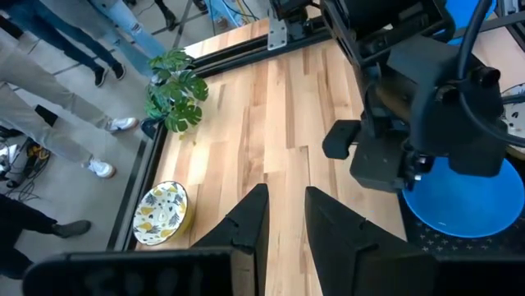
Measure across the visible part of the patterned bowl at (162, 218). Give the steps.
Actual span ~ 10.0 cm
Edge pixels: (151, 189), (169, 237)
Span in pixels = sqrt((169 - 151)**2 + (237 - 189)**2) = 51 px
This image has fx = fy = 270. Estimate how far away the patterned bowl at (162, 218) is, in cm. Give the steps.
Depth = focal length * actual span / span in pixels = 270 * 10.0 / 51 = 52.9 cm
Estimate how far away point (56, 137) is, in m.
1.980
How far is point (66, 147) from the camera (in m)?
2.030
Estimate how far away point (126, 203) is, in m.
1.851
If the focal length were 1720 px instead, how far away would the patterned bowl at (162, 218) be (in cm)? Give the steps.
Depth = focal length * actual span / span in pixels = 1720 * 10.0 / 51 = 337.3 cm
